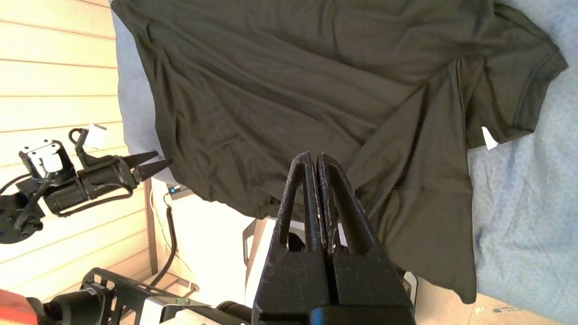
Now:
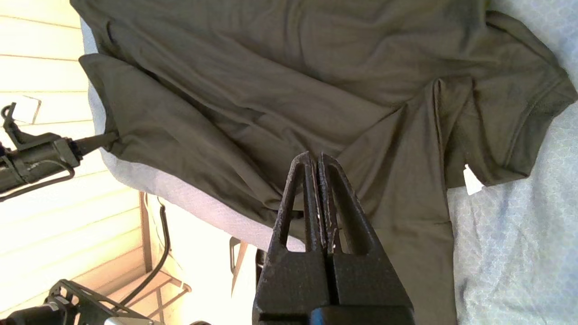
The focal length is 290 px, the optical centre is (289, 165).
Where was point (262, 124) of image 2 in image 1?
[301, 110]
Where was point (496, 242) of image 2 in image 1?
[505, 192]
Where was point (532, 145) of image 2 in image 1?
[533, 107]
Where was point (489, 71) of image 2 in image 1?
[497, 51]
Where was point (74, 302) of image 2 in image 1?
[109, 287]
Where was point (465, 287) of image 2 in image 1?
[481, 235]
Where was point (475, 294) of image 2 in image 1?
[489, 240]
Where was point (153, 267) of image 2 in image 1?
[160, 268]
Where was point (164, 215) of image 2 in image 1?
[171, 215]
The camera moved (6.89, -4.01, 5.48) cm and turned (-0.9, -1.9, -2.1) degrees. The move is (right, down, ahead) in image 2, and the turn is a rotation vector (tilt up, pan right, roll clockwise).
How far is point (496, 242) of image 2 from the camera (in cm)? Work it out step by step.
In image 1: (505, 192)
Lens distortion: small
Corrected for the turn = (505, 192) rotated by (0.9, 1.9, 2.1) degrees = (519, 196)
Shift in y = 196 - 242 = -46 px
Pixels from centre = 196 - 165 = 31 px
Depth = (focal length × move down - pixels from centre × move ahead) / shift = (290 × (-4.01) - 31 × 5.48) / (-46) = (-1162.9 - 169.88) / (-46) = -1332.78 / (-46) = 29.0 cm
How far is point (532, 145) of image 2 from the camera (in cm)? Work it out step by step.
In image 1: (533, 107)
Lens distortion: small
Corrected for the turn = (533, 107) rotated by (0.9, 1.9, 2.1) degrees = (553, 110)
Shift in y = 110 - 145 = -35 px
Pixels from centre = 110 - 165 = -55 px
Depth = (focal length × move down - pixels from centre × move ahead) / shift = (290 × (-4.01) - (-55) × 5.48) / (-35) = (-1162.9 - (-301.4)) / (-35) = -861.5 / (-35) = 24.6 cm
